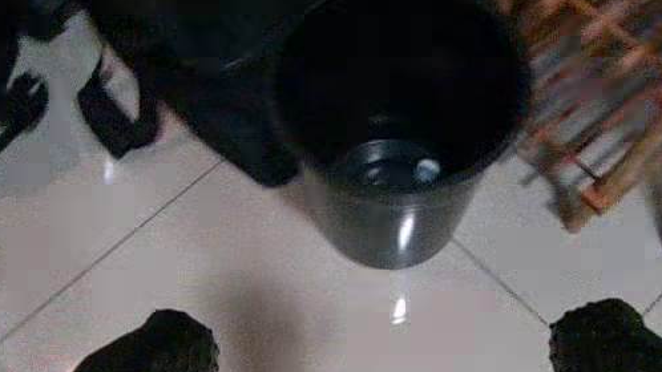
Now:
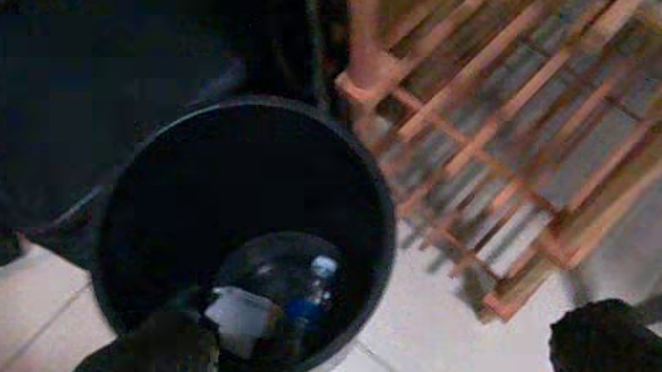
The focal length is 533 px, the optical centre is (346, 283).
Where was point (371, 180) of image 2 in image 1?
[509, 51]
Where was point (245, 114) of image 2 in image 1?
out of view
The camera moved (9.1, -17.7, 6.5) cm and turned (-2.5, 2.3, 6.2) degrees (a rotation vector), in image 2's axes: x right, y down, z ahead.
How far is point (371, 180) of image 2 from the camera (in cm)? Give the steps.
In image 1: (509, 51)
Lens distortion: small
With the camera's turn undone = (509, 51) rotated by (2.5, -2.3, -6.2) degrees = (462, 10)
Disparity in y = 10 − 180 = -170 px
Pixels from centre = 10 − 283 = -273 px
Depth = (focal length × move down − pixels from centre × move ahead) ÷ disparity = (533 × (-17.7) − (-273) × 6.5) ÷ (-170) = (-9434.1 − (-1774.5)) ÷ (-170) = -7659.6 ÷ (-170) = 45.1 cm
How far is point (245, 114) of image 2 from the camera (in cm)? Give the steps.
In image 1: out of view, so can't triangulate
Estimated depth ≈ 46.0 cm
